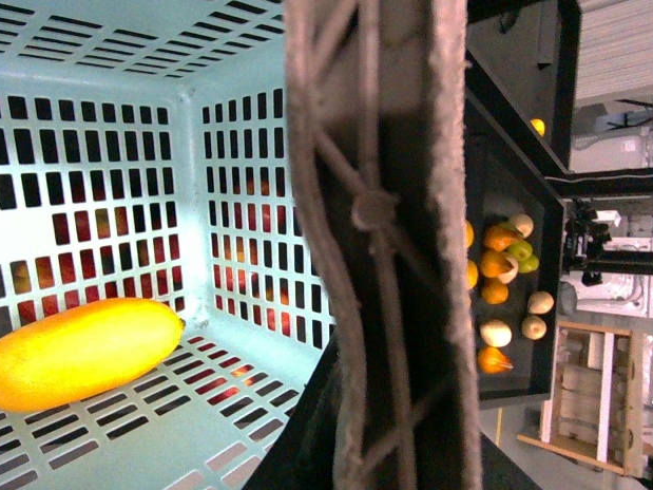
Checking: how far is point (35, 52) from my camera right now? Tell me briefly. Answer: 233 mm.
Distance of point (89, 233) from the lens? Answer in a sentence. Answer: The depth is 292 mm.
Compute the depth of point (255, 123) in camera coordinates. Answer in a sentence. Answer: It's 289 mm away.
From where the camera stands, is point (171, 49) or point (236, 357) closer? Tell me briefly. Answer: point (171, 49)
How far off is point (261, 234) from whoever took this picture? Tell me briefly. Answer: Depth: 311 mm.
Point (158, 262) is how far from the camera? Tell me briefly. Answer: Estimated at 333 mm.
